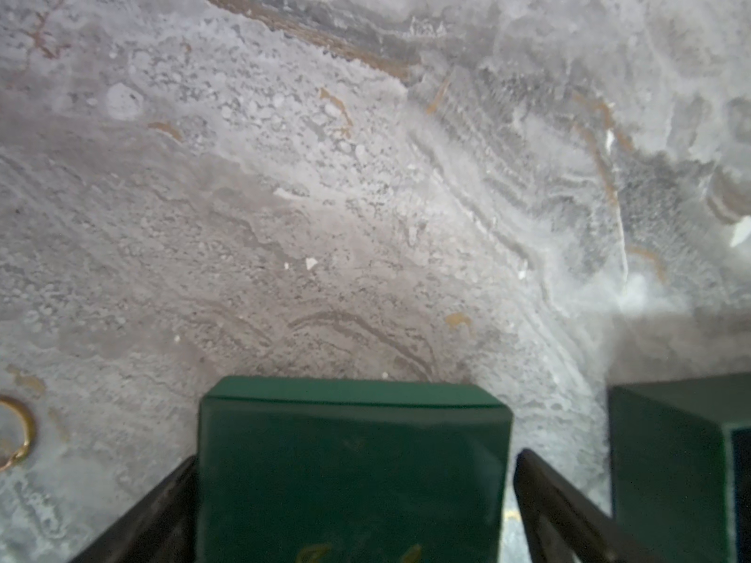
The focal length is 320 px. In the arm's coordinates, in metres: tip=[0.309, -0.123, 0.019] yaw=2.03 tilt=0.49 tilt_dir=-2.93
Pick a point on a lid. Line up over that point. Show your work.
Lid: pixel (353, 423)
Where the gripper would land: (361, 466)
Gap right in the image ≈ -0.004 m
Gap up in the image ≈ 0.020 m
Image right, in the arm's axes = (cos(yaw), sin(yaw)) = (cos(2.03), sin(2.03)) = (-0.443, 0.896)
Image up, in the arm's axes = (-sin(yaw), cos(yaw)) = (-0.896, -0.443)
Move = gap right · image right + gap up · image up = -0.004 · (-0.443, 0.896) + 0.020 · (-0.896, -0.443) = (-0.016, -0.012) m
Goal = tip + move = (0.309, -0.123) + (-0.016, -0.012) = (0.293, -0.135) m
Length of the move = √((-0.016)² + (-0.012)²) = 0.02000 m
Already lined up (within 0.02 m)? 0.02000 ≥ 0.02, so no
